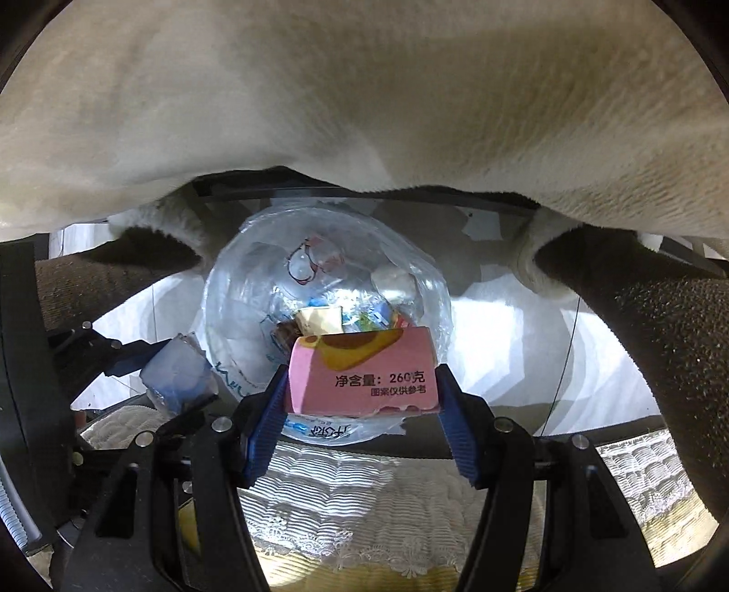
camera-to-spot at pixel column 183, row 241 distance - 281 mm.
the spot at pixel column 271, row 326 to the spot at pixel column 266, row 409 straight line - 314 mm.
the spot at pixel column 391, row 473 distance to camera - 286 mm.
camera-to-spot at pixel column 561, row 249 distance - 218 mm.
